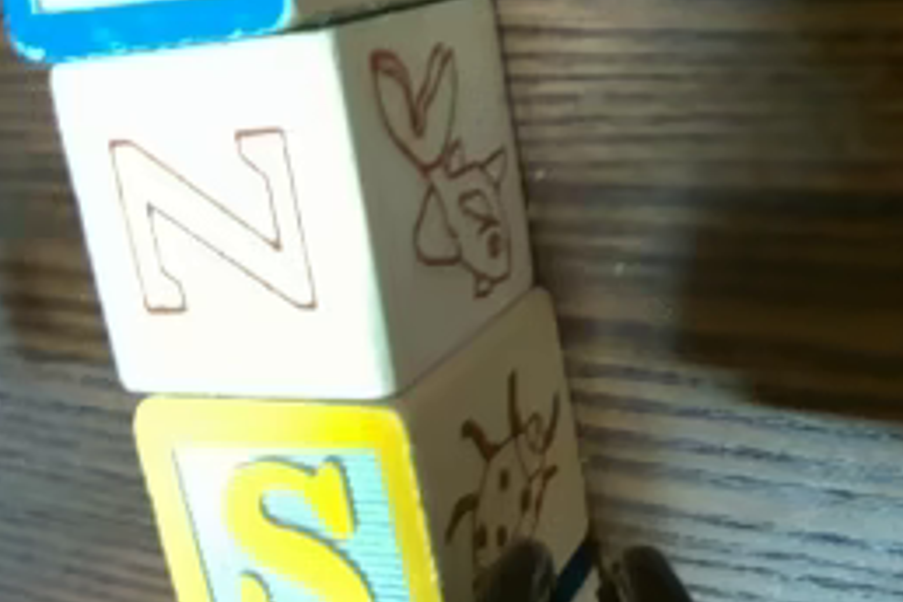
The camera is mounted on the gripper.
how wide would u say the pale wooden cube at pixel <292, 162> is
The pale wooden cube at pixel <292, 162>: about 4.0 centimeters.

